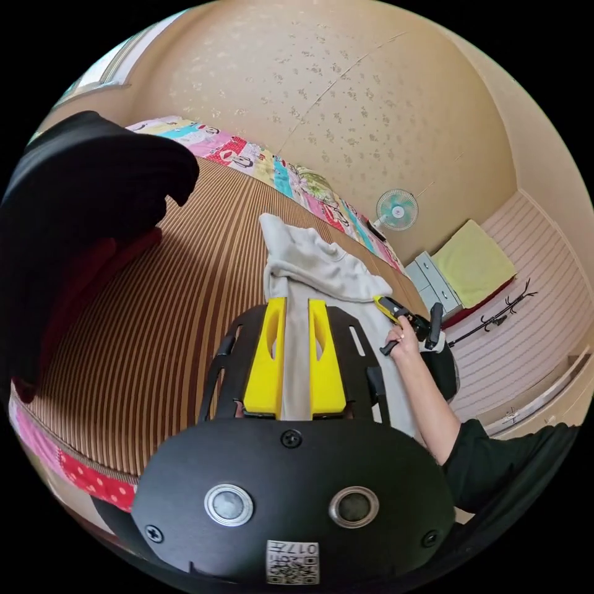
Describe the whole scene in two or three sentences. A black gripper with yellow jaws is held over a bed with a brown striped cover, where a light grey piece of fabric is laid out. A person's arm reaches in from the right, holding another black and yellow device, and dark fabric fills the left side. Behind the bed are a patterned beige wall, a fan, and a small drawer unit with a yellow-green cloth on top.
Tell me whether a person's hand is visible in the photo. Yes, a person's hand is visible on the right side.
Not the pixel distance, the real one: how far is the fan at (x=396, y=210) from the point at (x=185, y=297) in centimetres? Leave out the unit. 172.0
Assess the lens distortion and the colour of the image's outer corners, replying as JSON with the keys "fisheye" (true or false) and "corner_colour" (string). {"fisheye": true, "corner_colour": "black"}
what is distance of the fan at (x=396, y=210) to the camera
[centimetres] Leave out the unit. 131.0
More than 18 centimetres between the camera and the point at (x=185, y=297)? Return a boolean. True
